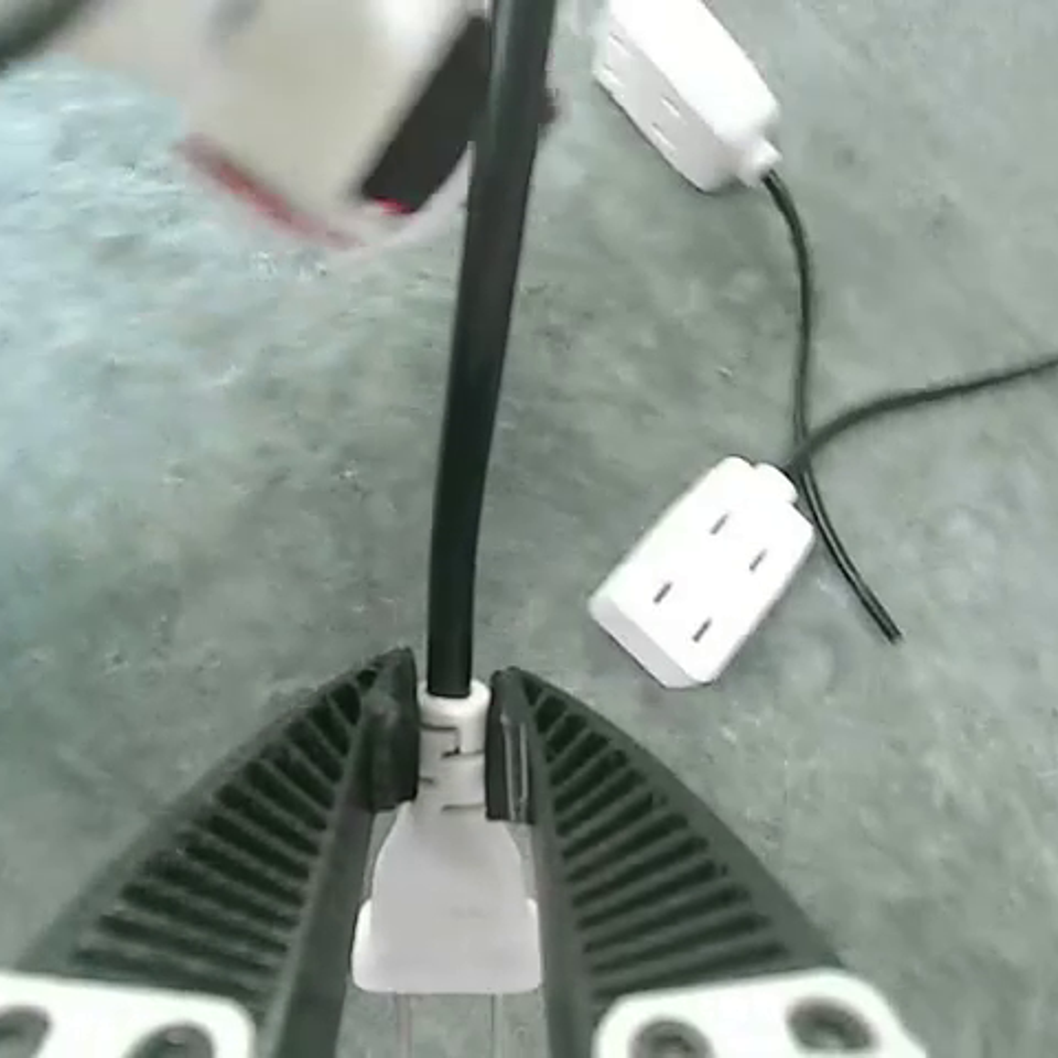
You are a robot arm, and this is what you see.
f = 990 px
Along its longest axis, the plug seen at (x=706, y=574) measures 5.7 cm.
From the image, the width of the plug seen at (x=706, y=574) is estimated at 3.1 cm.
